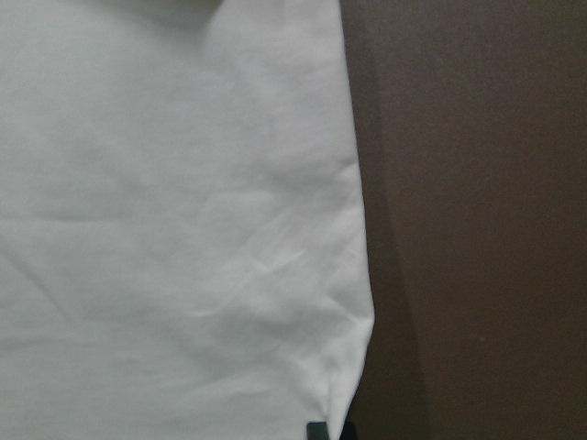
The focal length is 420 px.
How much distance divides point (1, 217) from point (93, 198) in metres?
0.041

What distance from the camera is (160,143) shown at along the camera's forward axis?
16.6 cm

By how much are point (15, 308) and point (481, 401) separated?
0.605 feet

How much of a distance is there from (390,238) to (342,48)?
0.073 m

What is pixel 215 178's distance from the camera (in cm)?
16.4

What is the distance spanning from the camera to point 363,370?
0.156 metres

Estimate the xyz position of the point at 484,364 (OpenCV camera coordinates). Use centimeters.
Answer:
(6.8, 5.2, 15.1)

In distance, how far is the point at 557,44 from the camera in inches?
5.89

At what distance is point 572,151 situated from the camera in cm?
14.9

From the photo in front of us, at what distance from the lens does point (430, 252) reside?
154 millimetres

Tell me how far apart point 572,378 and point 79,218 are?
0.634ft

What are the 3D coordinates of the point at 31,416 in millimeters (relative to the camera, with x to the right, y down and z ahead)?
(-107, 81, 171)

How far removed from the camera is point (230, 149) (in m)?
0.163

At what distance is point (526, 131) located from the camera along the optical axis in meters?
0.151

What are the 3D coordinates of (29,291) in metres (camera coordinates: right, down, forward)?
(-0.108, 0.030, 0.172)

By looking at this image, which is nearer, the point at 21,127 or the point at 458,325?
the point at 458,325

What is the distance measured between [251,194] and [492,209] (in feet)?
0.289

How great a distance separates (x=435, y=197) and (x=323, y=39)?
72 millimetres

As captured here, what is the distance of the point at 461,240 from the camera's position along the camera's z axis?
0.501 ft

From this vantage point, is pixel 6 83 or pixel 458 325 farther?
pixel 6 83
